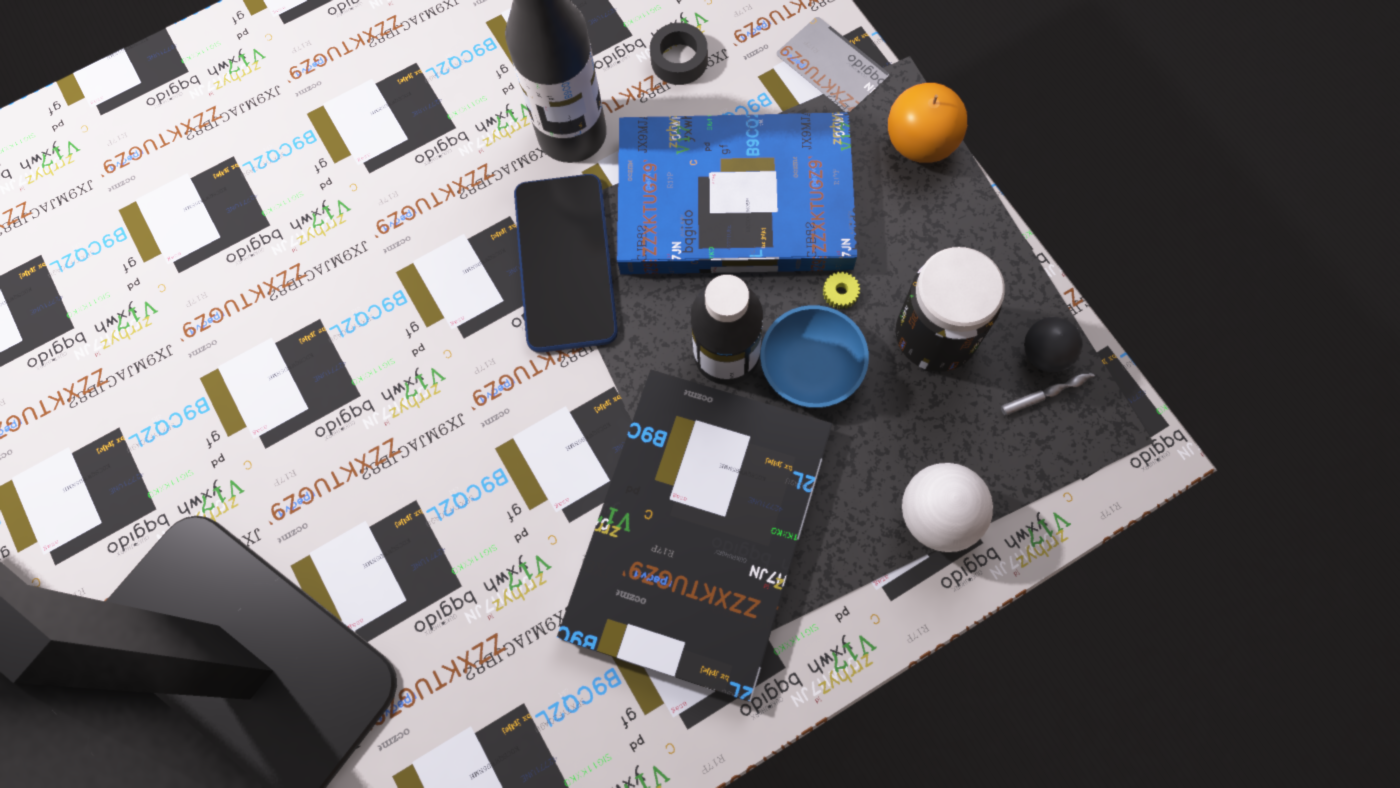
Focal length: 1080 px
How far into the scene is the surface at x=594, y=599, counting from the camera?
782 mm
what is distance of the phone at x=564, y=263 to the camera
873 mm
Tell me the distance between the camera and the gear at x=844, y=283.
862 mm
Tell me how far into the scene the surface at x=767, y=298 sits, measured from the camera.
869 mm
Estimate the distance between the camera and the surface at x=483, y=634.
795 mm
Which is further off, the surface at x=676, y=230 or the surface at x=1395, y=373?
the surface at x=1395, y=373
